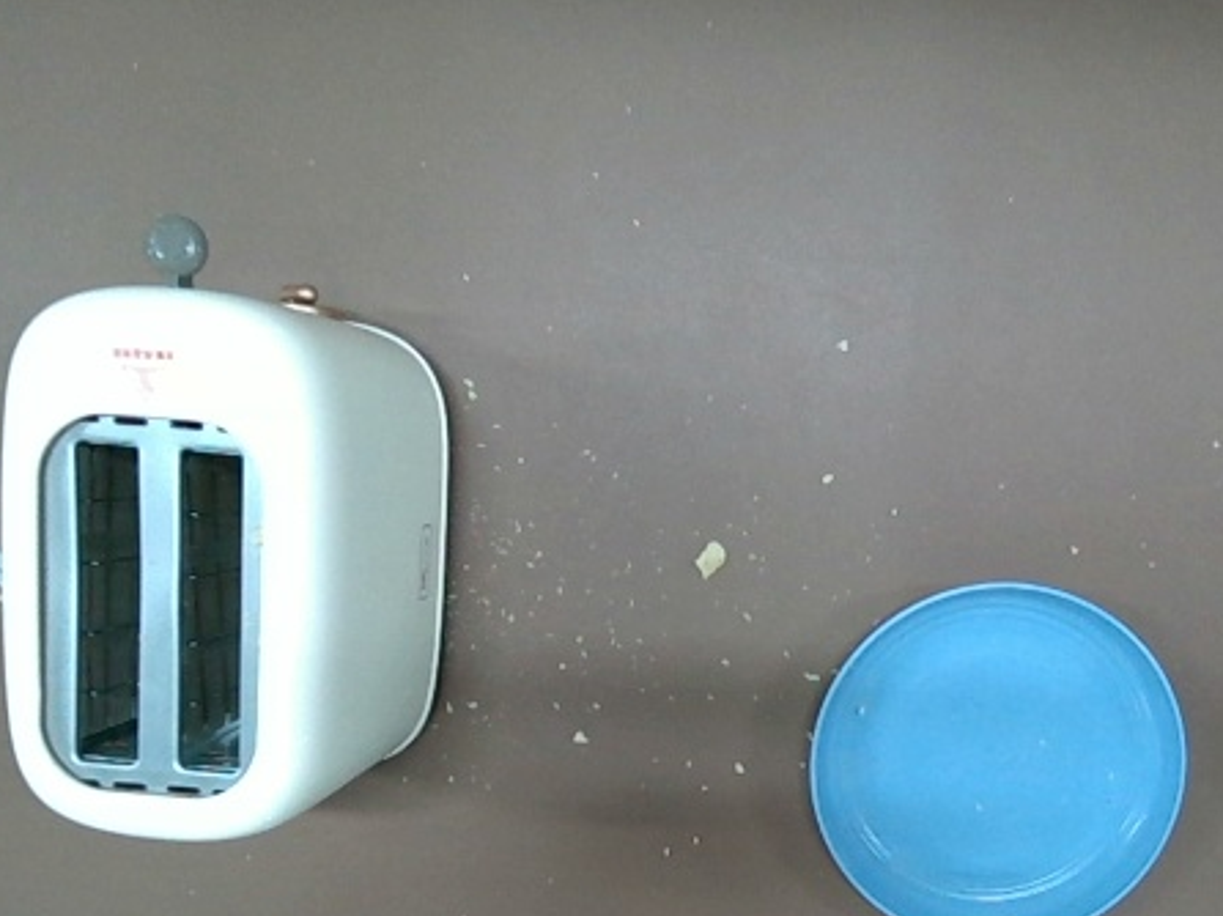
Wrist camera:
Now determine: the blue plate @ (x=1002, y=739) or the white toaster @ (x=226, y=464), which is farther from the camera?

the blue plate

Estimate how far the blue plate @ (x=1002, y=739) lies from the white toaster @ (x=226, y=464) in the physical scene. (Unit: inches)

about 15.7 inches

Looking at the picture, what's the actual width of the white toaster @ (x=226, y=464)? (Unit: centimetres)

about 18.5 centimetres

